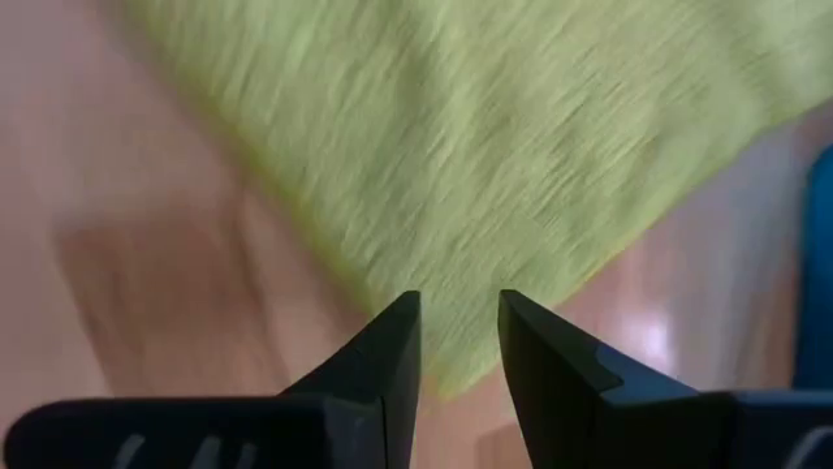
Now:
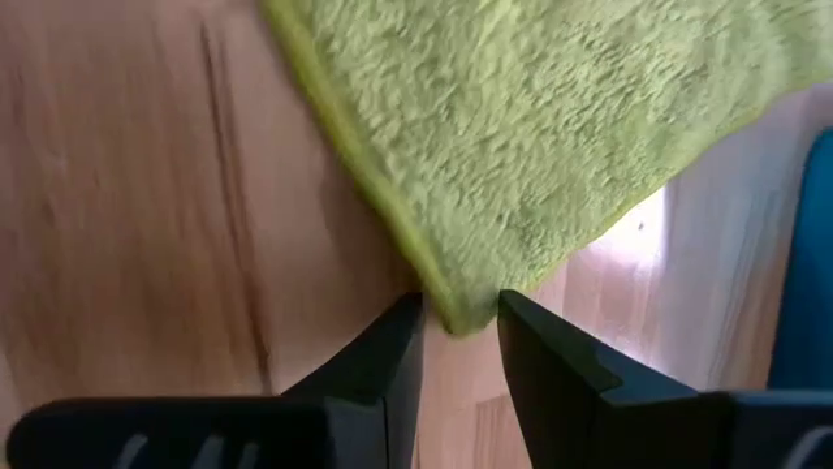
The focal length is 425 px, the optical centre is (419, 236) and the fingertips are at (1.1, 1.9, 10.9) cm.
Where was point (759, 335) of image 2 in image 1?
[773, 345]
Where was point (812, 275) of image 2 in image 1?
[822, 287]
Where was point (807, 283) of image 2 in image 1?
[820, 293]
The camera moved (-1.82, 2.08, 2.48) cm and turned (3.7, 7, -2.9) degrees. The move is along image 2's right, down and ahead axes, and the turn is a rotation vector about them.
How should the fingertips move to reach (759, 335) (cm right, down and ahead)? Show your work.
In image 1: (773, 345)
Lens distortion: small
Without the rotation = (773, 345) rotated by (-3.7, -7, 2.9) degrees = (692, 379)
Parallax in x = 692 - 759 = -67 px
Pixels from centre = 692 - 419 = 273 px
Depth = (focal length × move right - pixels from centre × move ahead) / parallax = (425 × (-1.82) - 273 × 2.48) / (-67) = (-773.5 - 677.04) / (-67) = -1450.54 / (-67) = 21.6 cm
Right of the camera ≈ 17.5 cm
Down from the camera ≈ 5.1 cm
Offset = (right, down, depth) - fingertips = (17.5, 5.1, 21.6) - (1.1, 1.9, 10.9) = (16.4, 3.2, 10.7) cm
Between the fingers? no
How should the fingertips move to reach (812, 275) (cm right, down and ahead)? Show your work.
In image 1: (822, 287)
Lens distortion: small
Without the rotation = (822, 287) rotated by (-3.7, -7, 2.9) degrees = (733, 326)
Parallax in x = 733 - 812 = -79 px
Pixels from centre = 733 - 419 = 314 px
Depth = (focal length × move right - pixels from centre × move ahead) / parallax = (425 × (-1.82) - 314 × 2.48) / (-79) = (-773.5 - 778.72) / (-79) = -1552.22 / (-79) = 19.6 cm
Right of the camera ≈ 18.4 cm
Down from the camera ≈ 1.8 cm
Offset = (right, down, depth) - fingertips = (18.4, 1.8, 19.6) - (1.1, 1.9, 10.9) = (17.3, -0.1, 8.7) cm
Between the fingers? no
